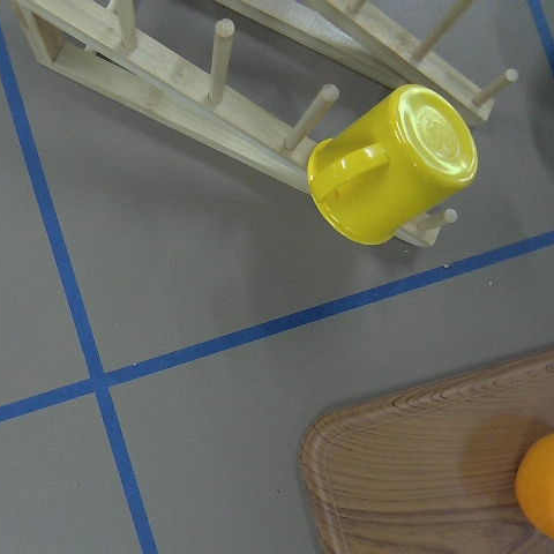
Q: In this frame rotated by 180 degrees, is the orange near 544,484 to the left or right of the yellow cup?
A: Left
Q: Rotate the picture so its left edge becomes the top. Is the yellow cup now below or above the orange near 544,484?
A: Above
